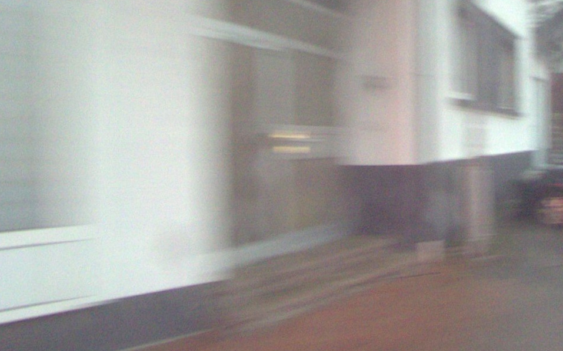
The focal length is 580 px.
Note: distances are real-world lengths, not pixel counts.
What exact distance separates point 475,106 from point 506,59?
11.1ft

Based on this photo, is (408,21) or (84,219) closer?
(84,219)

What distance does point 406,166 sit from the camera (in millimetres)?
6349

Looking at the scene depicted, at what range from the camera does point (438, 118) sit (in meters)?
6.92

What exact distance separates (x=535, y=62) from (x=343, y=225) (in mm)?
8804

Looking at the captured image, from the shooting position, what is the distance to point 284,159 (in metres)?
5.72

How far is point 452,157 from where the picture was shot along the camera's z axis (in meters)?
7.21

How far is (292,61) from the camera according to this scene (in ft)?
21.6

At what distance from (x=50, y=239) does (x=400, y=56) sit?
3995 millimetres

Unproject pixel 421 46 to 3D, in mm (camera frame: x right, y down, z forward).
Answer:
(1595, -1415, 6443)

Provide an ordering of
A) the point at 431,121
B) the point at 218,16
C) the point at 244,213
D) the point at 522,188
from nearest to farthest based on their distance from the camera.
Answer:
the point at 218,16, the point at 244,213, the point at 431,121, the point at 522,188

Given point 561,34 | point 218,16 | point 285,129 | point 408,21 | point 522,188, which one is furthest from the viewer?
point 561,34

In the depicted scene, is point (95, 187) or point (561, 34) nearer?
point (95, 187)

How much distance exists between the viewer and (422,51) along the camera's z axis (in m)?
6.44

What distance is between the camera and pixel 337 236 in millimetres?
6454

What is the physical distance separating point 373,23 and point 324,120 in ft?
3.96

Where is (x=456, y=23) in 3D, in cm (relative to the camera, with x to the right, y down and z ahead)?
(250, -210, 800)

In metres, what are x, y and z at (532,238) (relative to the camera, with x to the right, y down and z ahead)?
(3.39, 0.83, 7.53)

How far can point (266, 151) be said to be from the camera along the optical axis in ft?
17.8

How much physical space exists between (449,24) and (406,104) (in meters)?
1.61

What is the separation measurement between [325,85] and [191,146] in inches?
98.7

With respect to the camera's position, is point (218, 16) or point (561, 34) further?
point (561, 34)

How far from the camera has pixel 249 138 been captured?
521cm
